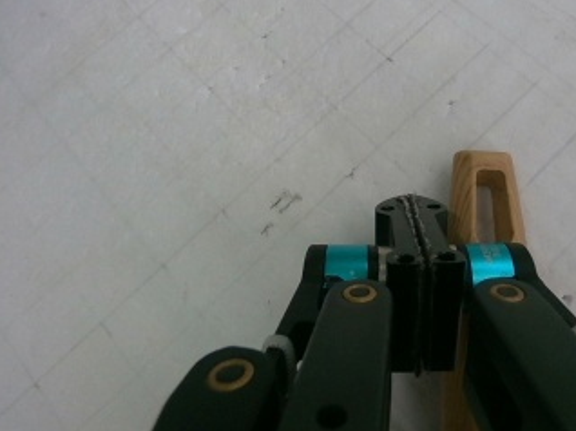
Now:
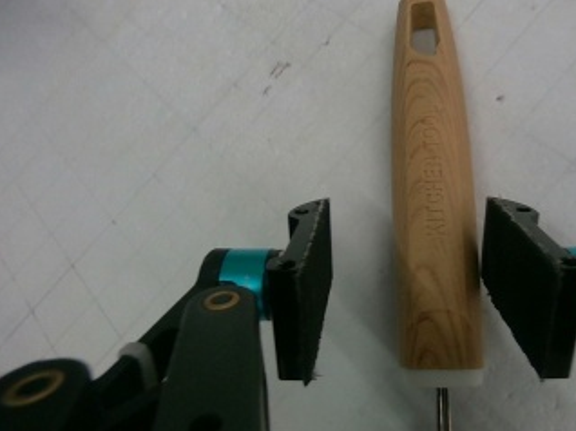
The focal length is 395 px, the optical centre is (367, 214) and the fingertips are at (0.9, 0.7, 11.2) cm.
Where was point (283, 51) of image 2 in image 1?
[291, 175]
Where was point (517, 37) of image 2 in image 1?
out of view
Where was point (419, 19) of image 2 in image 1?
[478, 178]
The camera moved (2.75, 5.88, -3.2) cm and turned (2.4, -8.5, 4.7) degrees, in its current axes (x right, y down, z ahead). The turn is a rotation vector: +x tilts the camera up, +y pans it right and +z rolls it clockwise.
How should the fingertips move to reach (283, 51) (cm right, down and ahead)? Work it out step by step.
Match in image 1: (291, 175)
Lens distortion: small
With the camera's turn undone = (291, 175) rotated by (-2.4, 8.5, -4.7) degrees = (348, 196)
Parallax in y = 196 - 51 = 145 px
Pixels from centre = 196 - 214 = -18 px
Depth = (focal length * move down - pixels from centre * move ahead) / parallax = (395 * 5.88 - (-18) * (-3.2)) / 145 = (2322.6 - 57.6) / 145 = 2265 / 145 = 15.6 cm
Right of the camera = (x - centre x) * depth / focal length = (283 - 367) * 15.6 / 395 = -3.3 cm
Down from the camera = (y - centre y) * depth / focal length = (51 - 214) * 15.6 / 395 = -6.4 cm
Offset = (right, down, depth) - fingertips = (-3.3, -6.4, 15.6) - (0.9, 0.7, 11.2) = (-4.2, -7.1, 4.4) cm
Is that point where the fingertips would close? no
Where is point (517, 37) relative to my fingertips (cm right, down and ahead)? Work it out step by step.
Match in image 1: out of view, so can't triangulate
Depth ~ 13.0 cm
Right of the camera = (x - centre x) * depth / focal length = (517 - 367) * 13.0 / 395 = 4.9 cm
Down from the camera = (y - centre y) * depth / focal length = (37 - 214) * 13.0 / 395 = -5.8 cm
Offset = (right, down, depth) - fingertips = (4.9, -5.8, 13.0) - (0.9, 0.7, 11.2) = (4.0, -6.5, 1.8) cm
Is that point where the fingertips would close? no
